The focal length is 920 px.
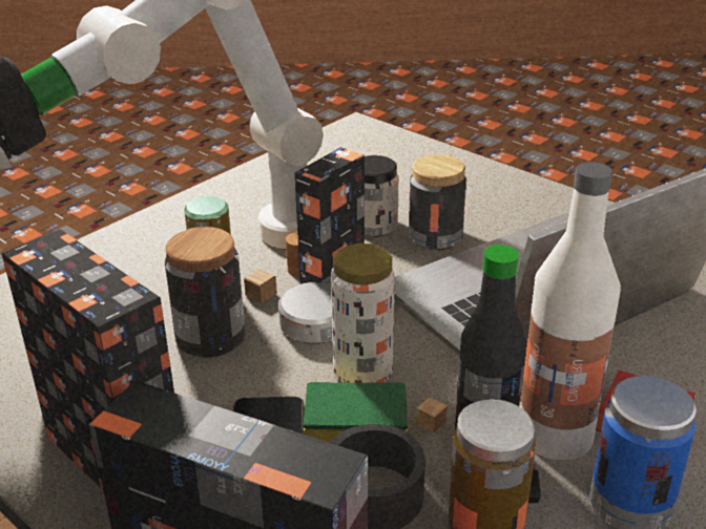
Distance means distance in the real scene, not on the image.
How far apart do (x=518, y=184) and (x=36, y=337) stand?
805 mm

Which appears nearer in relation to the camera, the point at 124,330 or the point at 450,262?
the point at 124,330

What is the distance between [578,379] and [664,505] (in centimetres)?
13.1

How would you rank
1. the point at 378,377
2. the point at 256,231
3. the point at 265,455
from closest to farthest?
the point at 265,455
the point at 378,377
the point at 256,231

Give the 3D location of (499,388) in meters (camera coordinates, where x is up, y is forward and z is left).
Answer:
(-0.115, 0.855, -0.135)

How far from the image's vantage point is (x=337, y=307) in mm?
963

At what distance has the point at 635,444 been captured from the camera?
784 mm

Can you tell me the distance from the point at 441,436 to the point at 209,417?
0.305 meters

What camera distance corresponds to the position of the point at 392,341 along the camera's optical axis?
1.000m

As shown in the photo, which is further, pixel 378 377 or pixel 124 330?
pixel 378 377

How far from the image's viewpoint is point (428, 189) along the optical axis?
1.203m

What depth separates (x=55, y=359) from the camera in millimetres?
837

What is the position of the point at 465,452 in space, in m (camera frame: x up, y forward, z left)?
(-0.155, 0.760, -0.093)

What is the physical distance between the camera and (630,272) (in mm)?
1039

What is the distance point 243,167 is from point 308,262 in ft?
1.273

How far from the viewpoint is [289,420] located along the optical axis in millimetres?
959

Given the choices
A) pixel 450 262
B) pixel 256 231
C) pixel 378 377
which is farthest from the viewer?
pixel 256 231

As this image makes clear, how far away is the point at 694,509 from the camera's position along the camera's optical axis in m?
0.865

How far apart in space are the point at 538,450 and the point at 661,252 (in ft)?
0.939

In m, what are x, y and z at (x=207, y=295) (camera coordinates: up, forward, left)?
(-0.034, 1.008, 0.159)

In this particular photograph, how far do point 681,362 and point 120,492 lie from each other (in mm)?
637

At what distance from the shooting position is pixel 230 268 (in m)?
1.012

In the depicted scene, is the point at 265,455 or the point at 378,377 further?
the point at 378,377
